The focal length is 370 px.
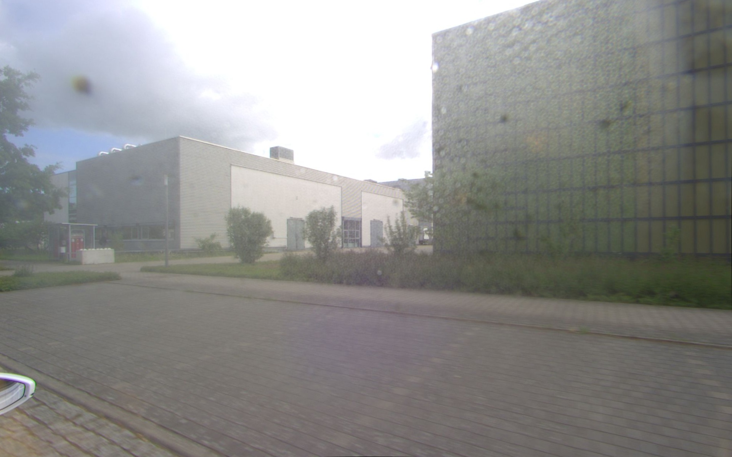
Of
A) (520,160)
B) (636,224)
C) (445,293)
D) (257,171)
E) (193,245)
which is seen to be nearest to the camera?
(445,293)

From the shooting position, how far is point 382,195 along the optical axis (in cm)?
5391

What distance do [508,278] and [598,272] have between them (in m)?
1.84

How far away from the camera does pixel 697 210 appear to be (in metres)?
12.3

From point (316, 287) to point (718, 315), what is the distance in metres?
8.39

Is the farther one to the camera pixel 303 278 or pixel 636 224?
pixel 636 224

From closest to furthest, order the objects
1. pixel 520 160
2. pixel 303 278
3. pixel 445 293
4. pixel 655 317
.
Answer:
pixel 655 317
pixel 445 293
pixel 303 278
pixel 520 160

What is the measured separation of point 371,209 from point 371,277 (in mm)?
40663

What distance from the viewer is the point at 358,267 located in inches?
437

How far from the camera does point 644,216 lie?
43.0 ft

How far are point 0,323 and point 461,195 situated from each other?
10286mm

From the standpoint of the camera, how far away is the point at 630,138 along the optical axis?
13.4 meters

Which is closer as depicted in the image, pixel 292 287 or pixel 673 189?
pixel 292 287

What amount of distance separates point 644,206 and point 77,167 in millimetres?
45181

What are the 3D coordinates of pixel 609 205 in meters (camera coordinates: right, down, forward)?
(8.87, -1.04, 13.65)

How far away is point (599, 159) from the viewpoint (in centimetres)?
1384

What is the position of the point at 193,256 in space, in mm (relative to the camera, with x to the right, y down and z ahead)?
(-12214, 1403, 26439)

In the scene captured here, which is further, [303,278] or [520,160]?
[520,160]

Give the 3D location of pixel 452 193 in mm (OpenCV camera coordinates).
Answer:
(2501, -1177, 10915)

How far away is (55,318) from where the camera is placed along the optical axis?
268 inches

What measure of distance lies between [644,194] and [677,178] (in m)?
1.02

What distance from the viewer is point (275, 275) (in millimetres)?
12560

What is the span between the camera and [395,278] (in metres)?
10.6
